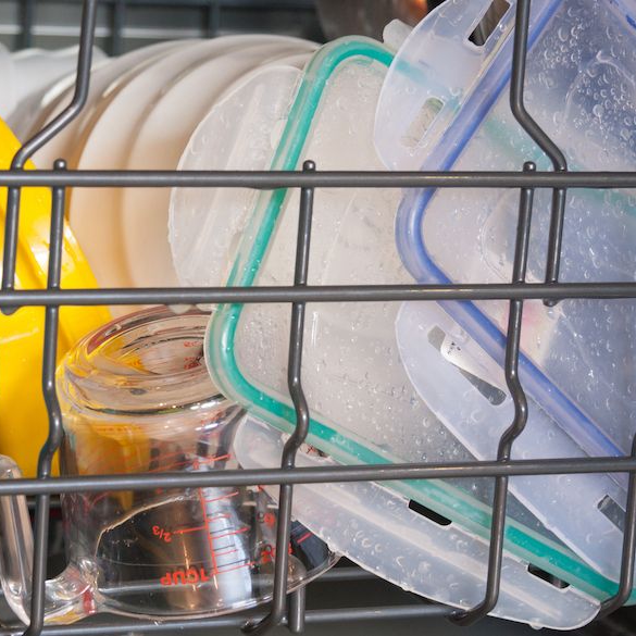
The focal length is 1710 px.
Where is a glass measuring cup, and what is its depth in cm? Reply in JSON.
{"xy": [148, 528], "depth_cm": 51.9}
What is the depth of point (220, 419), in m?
0.52
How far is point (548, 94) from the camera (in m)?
0.50
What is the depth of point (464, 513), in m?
0.49
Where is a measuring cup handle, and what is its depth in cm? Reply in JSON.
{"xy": [19, 555], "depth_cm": 49.2}
